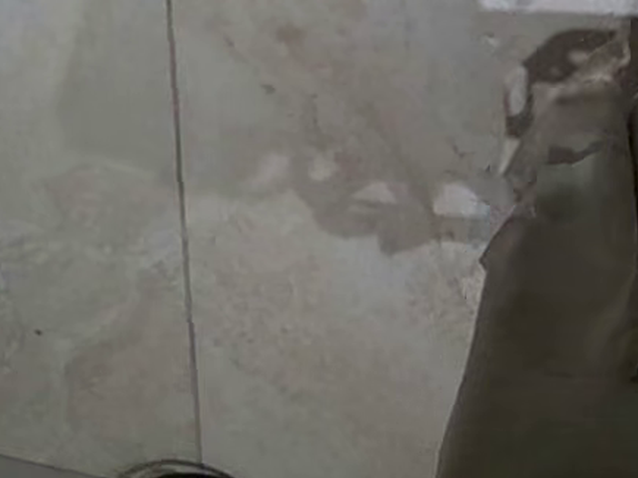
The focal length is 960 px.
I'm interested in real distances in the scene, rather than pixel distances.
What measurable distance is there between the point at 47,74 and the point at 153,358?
0.785 ft

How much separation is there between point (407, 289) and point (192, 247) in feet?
0.54

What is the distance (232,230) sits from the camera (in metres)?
0.74

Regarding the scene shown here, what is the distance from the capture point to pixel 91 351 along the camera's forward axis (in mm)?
821

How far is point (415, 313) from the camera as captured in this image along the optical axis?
29.23 inches

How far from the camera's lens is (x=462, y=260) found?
714 millimetres

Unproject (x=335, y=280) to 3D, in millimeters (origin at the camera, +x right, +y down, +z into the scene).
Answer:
(15, 30, 743)

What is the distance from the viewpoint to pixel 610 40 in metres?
0.61

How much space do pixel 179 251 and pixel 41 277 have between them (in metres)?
0.11

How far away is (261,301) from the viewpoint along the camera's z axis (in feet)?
2.52

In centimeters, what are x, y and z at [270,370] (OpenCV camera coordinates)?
(-3.4, 10.2, 79.5)

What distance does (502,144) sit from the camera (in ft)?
2.18

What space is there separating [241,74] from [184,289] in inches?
7.29

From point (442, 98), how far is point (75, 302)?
33.6cm

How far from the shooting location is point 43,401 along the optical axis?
85.4cm

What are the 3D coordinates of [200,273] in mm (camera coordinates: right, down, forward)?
(-85, 24, 765)

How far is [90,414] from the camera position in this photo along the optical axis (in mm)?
851

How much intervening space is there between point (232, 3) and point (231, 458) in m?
0.39
